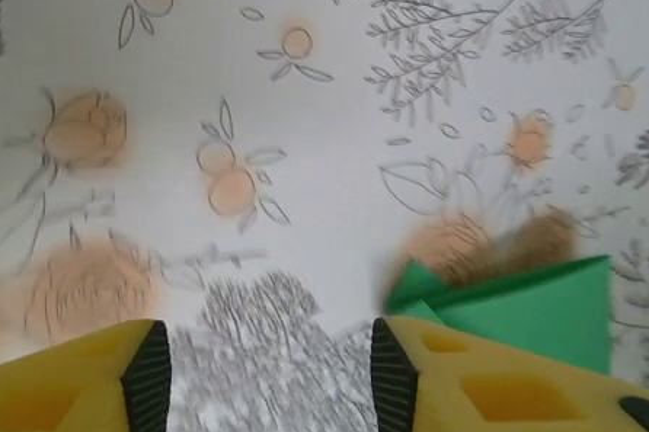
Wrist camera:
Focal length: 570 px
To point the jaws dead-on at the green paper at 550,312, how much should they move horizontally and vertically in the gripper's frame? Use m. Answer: 0.09 m right, then 0.05 m down.
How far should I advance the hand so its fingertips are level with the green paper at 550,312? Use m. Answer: Approximately 0.06 m.
